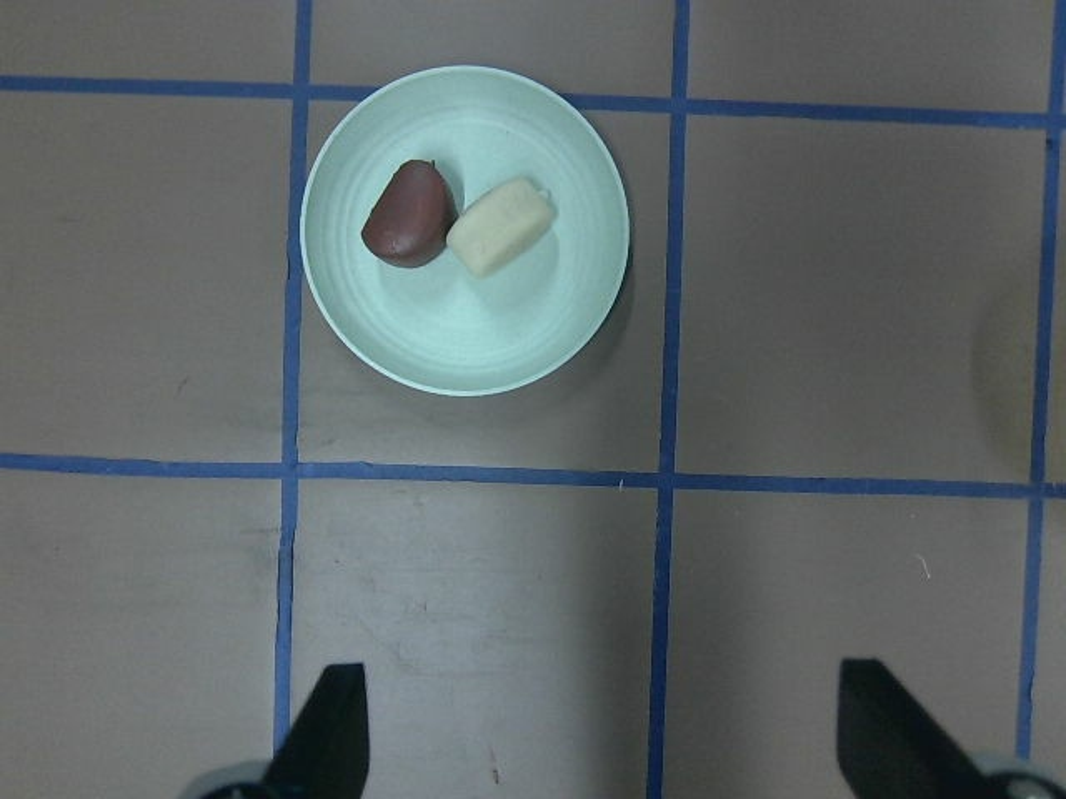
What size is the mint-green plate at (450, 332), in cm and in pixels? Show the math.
True size ≈ 19.9 cm
Opposite edges: (465, 67), (465, 395)
Size in the image = 395 - 67 = 328 px
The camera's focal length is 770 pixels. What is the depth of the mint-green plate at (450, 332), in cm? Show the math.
Depth = focal length × true size / size in the image = 770 × 19.9 / 328 = 46.7 cm
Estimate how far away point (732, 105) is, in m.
0.494
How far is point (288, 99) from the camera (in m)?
0.489
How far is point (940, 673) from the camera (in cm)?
50.2
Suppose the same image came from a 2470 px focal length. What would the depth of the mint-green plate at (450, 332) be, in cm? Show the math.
Depth = focal length × true size / size in the image = 2470 × 19.9 / 328 = 149.9 cm
